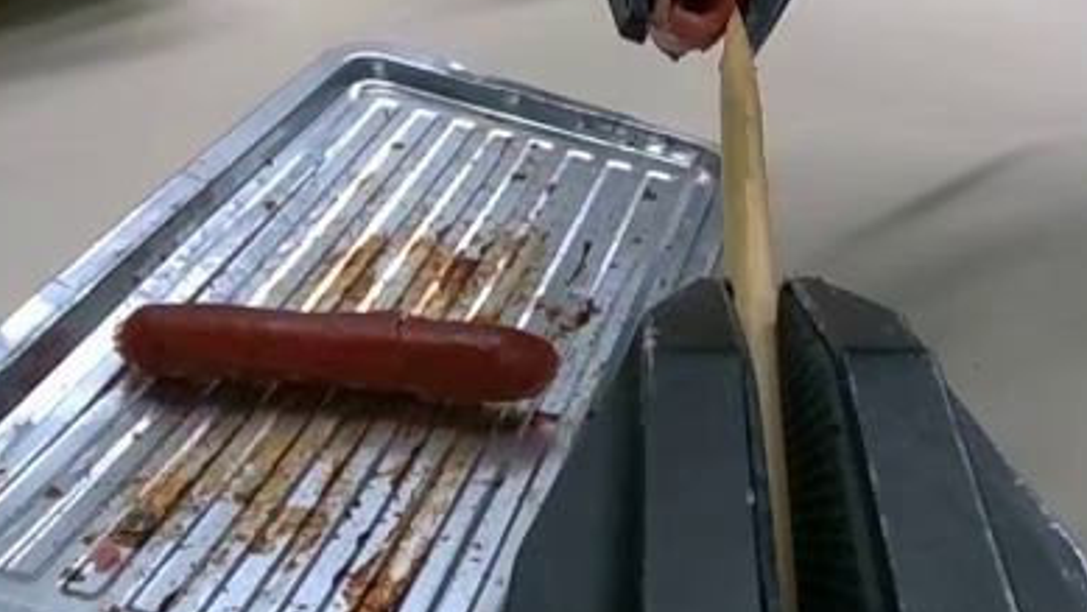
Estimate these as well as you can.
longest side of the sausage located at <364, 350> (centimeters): 9.5
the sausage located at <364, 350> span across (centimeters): 1.5
